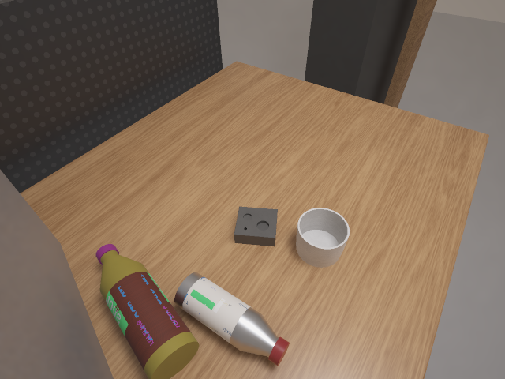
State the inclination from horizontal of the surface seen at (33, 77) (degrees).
90
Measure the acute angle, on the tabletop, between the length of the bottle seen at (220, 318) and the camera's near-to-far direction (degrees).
56
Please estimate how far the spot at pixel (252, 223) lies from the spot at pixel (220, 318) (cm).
17.4
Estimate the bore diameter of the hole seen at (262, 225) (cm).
2.1
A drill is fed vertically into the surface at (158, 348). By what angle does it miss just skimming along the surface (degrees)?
77
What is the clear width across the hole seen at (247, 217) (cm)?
1.6
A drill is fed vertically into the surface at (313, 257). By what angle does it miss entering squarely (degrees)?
87
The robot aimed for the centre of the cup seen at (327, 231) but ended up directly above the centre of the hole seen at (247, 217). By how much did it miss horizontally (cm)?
12.6
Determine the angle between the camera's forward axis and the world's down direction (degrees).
44
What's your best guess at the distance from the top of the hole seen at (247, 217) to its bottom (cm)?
0.4
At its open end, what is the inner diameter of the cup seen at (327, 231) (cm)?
7.3
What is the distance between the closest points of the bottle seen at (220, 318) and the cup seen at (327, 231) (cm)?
11.7
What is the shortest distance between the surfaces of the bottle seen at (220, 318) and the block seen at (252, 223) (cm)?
8.7
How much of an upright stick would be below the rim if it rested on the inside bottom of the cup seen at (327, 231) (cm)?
5.3
